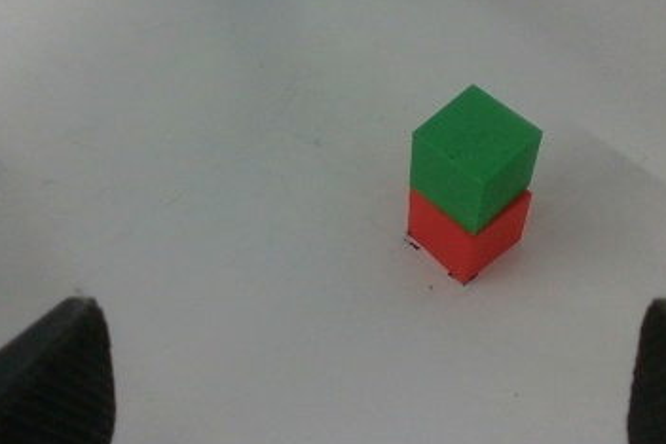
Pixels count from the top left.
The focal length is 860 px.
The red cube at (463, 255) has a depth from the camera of 496 millimetres.
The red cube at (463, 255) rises 52 millimetres from the table.
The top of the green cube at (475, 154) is 111 millimetres above the table.
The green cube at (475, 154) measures 66 millimetres across.
